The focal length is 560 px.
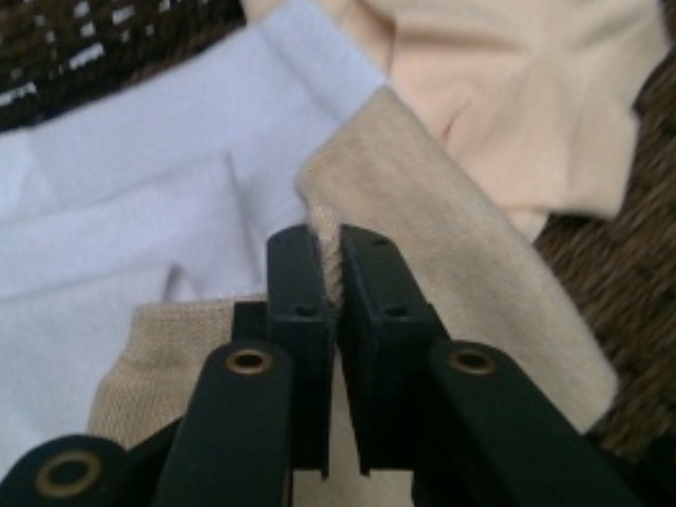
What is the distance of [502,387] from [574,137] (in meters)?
0.126

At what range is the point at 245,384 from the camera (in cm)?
6.7

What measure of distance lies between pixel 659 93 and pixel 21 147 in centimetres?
20.9

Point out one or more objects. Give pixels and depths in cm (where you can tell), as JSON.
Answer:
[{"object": "peach sock", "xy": [505, 75], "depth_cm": 17.6}, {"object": "white sock", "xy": [96, 207], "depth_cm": 13.7}, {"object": "tan sock", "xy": [443, 243]}]

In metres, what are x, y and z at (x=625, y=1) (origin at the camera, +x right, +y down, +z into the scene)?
(0.087, -0.078, 0.181)

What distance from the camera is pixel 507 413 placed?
64mm

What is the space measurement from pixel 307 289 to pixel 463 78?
115mm

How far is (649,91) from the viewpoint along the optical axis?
20.3 centimetres

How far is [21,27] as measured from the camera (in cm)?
14.4

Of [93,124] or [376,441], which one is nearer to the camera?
[376,441]

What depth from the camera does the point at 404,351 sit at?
7.9cm

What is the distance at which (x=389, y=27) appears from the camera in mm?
177

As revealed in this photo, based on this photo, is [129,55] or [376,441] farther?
[129,55]

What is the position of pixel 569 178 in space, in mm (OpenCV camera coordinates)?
(67, -22, 172)

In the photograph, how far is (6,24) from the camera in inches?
5.50

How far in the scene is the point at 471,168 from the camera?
0.170m

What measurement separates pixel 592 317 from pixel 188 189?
0.388 feet

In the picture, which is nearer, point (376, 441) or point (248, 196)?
point (376, 441)
